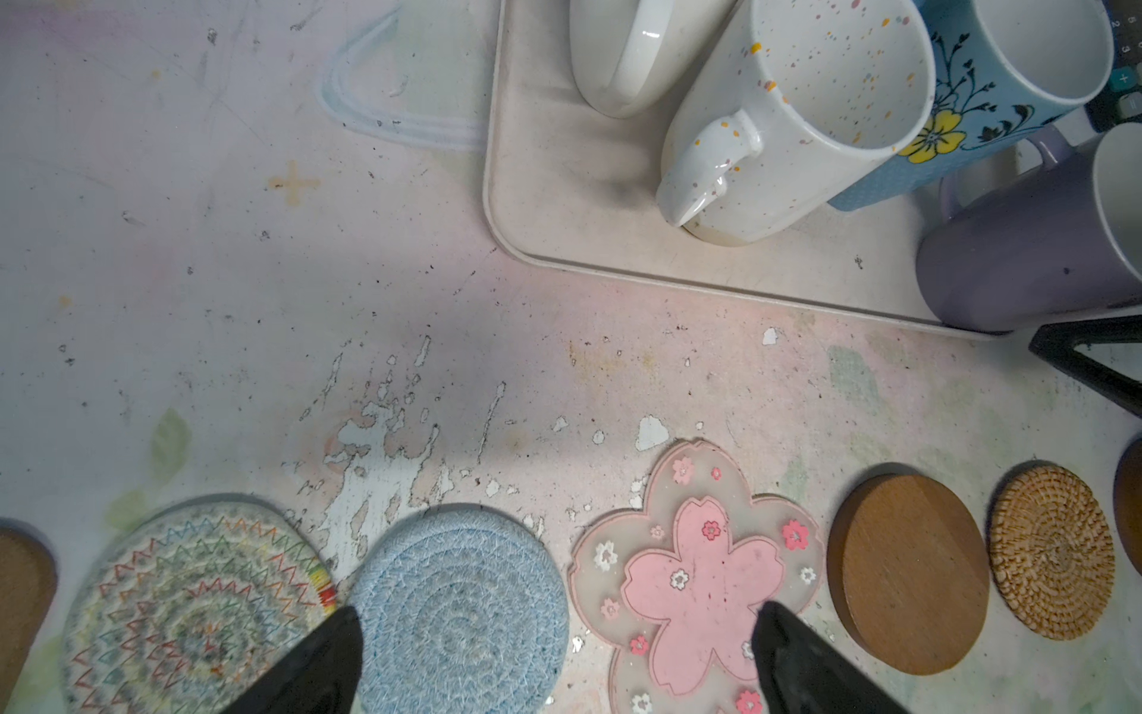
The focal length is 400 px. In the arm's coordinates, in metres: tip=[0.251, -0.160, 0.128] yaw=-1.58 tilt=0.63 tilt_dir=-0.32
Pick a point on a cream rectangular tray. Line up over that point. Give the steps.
Cream rectangular tray: at (557, 185)
Where the gripper would land: (504, 522)
Offset right in the picture: about 0.029 m
Offset up in the picture: about 0.179 m
Picture right, in the arm's axes = (cos(yaw), sin(yaw)) = (cos(-1.58), sin(-1.58)) = (-0.009, -1.000)
Picture up, in the arm's axes = (-sin(yaw), cos(yaw)) = (1.000, -0.009)
Move = offset right * picture right + offset up * picture up = 0.029 * (-0.009, -1.000) + 0.179 * (1.000, -0.009) = (0.179, -0.031) m
Goal = tip + move = (0.251, -0.160) + (0.179, -0.031) = (0.430, -0.191) m
Length of the move = sqrt(0.179^2 + (-0.031)^2) = 0.182 m
Already lined up (within 0.02 m)? 0.182 >= 0.02, so no
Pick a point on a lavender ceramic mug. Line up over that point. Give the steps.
Lavender ceramic mug: at (1019, 259)
Where the gripper would land: (504, 522)
Offset right in the picture: about 0.286 m
Offset up in the picture: about 0.133 m
Picture right, in the arm's axes = (cos(yaw), sin(yaw)) = (cos(-1.58), sin(-1.58)) = (-0.009, -1.000)
Picture up, in the arm's axes = (-sin(yaw), cos(yaw)) = (1.000, -0.009)
Move = offset right * picture right + offset up * picture up = 0.286 * (-0.009, -1.000) + 0.133 * (1.000, -0.009) = (0.130, -0.287) m
Goal = tip + move = (0.251, -0.160) + (0.130, -0.287) = (0.381, -0.447) m
Length of the move = sqrt(0.130^2 + (-0.287)^2) = 0.315 m
Already lined up (within 0.02 m)? 0.315 >= 0.02, so no
